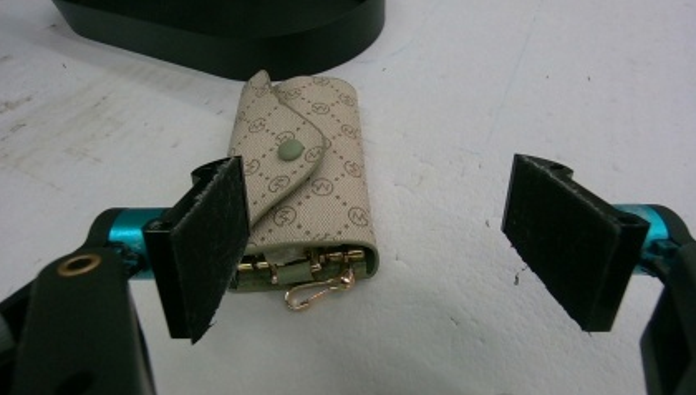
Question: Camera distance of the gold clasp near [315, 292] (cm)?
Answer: 13.7 cm

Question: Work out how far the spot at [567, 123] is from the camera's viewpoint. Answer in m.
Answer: 0.187 m

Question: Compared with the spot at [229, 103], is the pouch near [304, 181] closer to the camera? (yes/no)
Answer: yes

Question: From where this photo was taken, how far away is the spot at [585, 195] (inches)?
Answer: 3.1 in

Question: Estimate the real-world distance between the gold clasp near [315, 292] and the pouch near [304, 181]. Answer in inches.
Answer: 1.7 in

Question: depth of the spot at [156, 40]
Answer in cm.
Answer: 24.0 cm

